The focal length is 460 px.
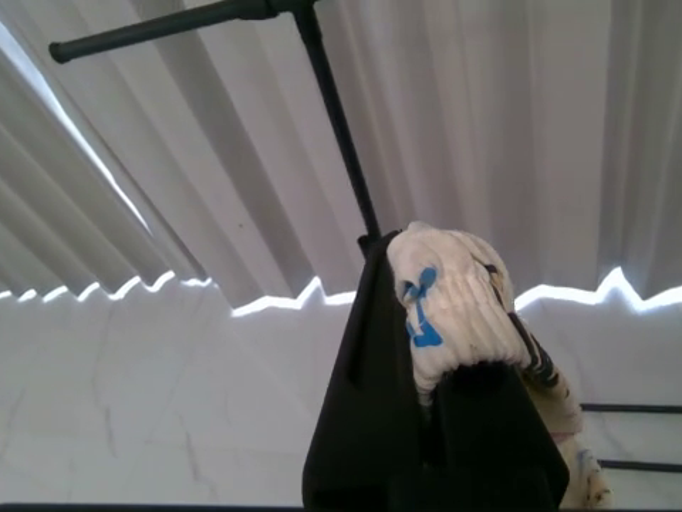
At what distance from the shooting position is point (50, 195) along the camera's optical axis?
1.71m

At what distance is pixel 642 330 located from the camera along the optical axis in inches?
48.90

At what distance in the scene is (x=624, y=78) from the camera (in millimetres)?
943

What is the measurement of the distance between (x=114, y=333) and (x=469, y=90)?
5.141ft

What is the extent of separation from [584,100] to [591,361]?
0.70 meters

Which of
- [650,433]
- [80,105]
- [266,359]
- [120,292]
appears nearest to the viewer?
[650,433]

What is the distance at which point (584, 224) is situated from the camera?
1.20 meters

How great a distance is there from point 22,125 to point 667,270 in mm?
1982

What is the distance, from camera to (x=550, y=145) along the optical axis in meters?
1.08

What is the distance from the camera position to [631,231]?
120.0cm

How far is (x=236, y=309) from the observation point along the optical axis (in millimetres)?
1735

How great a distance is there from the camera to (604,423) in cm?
112.5

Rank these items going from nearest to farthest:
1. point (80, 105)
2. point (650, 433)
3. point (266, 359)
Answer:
point (650, 433)
point (80, 105)
point (266, 359)

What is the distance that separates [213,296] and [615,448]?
55.10 inches

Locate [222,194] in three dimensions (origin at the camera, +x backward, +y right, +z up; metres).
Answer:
(-1.399, -0.350, 0.184)

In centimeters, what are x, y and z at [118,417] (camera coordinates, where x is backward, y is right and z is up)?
(-157.8, -74.1, -54.0)

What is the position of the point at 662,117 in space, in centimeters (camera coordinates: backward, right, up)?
(-96.6, 70.3, 30.3)

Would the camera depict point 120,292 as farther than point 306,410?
Yes

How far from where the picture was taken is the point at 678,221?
1.11 metres

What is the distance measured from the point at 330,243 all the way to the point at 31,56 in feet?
3.18

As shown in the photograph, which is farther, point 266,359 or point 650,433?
point 266,359

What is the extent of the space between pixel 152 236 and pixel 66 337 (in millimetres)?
559

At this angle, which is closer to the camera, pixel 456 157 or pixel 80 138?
pixel 456 157
